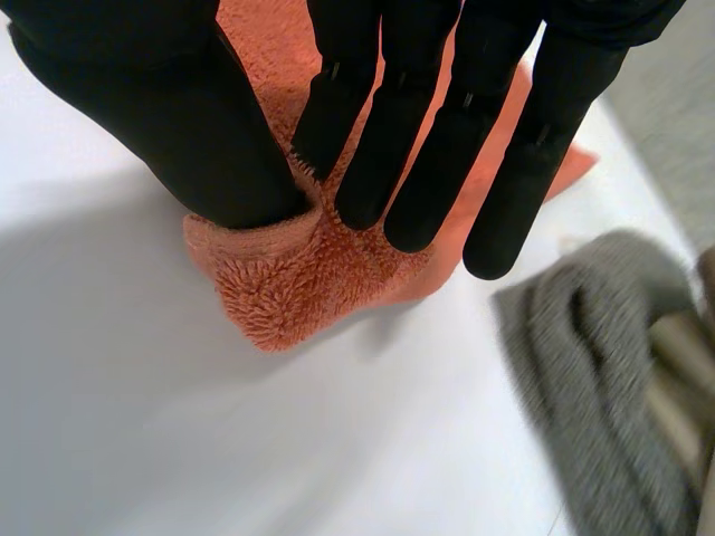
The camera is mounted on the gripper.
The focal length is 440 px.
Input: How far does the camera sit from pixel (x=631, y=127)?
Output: 526 millimetres
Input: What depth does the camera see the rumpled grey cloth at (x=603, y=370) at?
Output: 189 millimetres
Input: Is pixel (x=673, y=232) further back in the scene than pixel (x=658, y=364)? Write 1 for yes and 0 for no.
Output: 1
